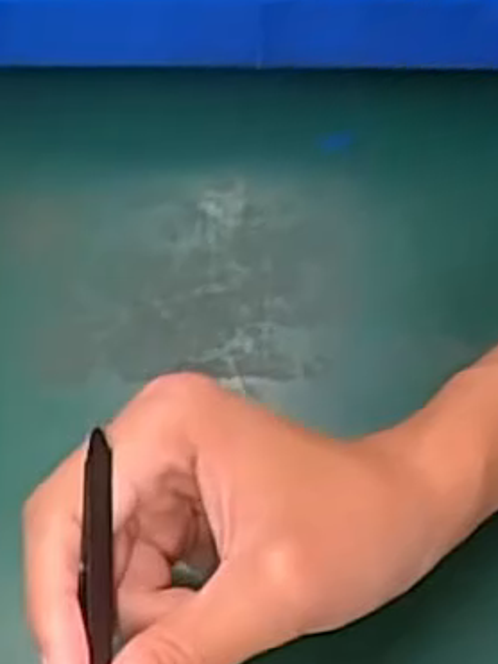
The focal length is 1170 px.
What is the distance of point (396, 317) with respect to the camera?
461 millimetres

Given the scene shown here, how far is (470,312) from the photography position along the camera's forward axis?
461 mm

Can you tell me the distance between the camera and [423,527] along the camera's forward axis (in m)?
0.332

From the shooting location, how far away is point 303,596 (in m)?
0.303

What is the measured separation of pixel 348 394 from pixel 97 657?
0.177m

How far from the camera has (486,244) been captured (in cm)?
48.1

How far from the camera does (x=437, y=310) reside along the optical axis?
0.462 m

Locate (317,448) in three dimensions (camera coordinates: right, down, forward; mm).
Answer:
(20, 33, 334)

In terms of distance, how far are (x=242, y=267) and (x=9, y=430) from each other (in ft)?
0.383

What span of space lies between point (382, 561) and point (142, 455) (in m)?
0.071

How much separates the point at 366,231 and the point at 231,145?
8.0cm

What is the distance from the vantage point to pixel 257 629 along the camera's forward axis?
0.303m

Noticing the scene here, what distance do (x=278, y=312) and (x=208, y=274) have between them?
0.034 meters

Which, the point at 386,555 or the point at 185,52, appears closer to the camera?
the point at 386,555

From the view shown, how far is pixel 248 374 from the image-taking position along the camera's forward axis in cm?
44.9

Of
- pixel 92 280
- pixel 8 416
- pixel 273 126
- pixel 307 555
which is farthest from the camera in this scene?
pixel 273 126

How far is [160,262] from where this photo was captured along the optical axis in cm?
48.4

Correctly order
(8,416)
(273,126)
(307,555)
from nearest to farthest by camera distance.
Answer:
(307,555) → (8,416) → (273,126)

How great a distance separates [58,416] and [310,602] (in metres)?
0.164

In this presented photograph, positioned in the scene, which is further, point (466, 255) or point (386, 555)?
point (466, 255)

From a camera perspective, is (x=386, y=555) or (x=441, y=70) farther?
(x=441, y=70)

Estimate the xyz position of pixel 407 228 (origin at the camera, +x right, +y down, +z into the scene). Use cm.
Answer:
(6.7, -4.4, 49.1)

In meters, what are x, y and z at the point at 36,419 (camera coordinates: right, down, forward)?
(-0.079, 0.032, 0.434)
